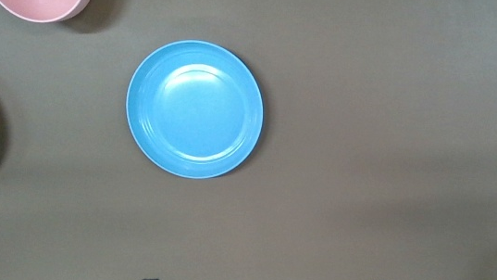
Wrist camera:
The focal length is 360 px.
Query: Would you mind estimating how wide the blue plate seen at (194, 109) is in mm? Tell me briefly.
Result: 201 millimeters or so.
